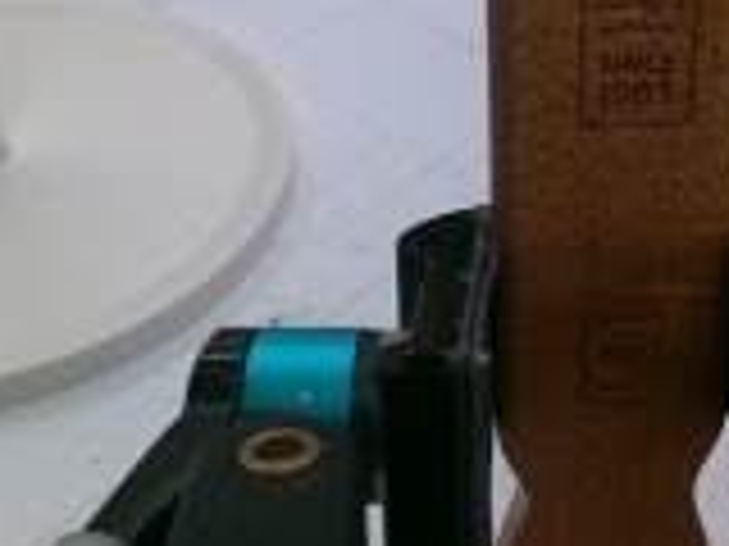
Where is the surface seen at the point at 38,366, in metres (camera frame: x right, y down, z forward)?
(-0.088, 0.026, 0.292)

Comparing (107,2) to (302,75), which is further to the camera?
(107,2)

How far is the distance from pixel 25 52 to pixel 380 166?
149 mm

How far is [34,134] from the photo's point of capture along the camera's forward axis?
14.46 inches

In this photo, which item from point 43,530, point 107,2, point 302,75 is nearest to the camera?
point 43,530

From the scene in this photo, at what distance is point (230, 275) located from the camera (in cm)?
32.3

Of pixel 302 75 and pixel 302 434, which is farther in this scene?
pixel 302 75

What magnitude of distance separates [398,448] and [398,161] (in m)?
0.30

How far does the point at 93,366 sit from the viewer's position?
299 millimetres

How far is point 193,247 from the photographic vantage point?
12.76 inches

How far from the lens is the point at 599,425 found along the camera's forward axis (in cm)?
9.7

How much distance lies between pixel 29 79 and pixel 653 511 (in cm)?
34.3

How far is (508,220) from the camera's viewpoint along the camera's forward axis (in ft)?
0.30

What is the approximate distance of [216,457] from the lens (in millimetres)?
73

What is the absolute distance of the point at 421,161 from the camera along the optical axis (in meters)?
0.37

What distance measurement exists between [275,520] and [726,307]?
51mm

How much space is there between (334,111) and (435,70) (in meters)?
0.05

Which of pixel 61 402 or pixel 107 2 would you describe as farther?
pixel 107 2

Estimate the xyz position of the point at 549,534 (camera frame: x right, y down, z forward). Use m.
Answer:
(0.019, 0.027, 0.101)

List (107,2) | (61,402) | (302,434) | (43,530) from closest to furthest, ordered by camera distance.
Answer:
1. (302,434)
2. (43,530)
3. (61,402)
4. (107,2)

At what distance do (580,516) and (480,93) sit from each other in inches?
12.34

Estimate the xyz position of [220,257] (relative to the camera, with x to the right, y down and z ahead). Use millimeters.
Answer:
(-43, -5, 321)

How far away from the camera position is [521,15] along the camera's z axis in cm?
8.6
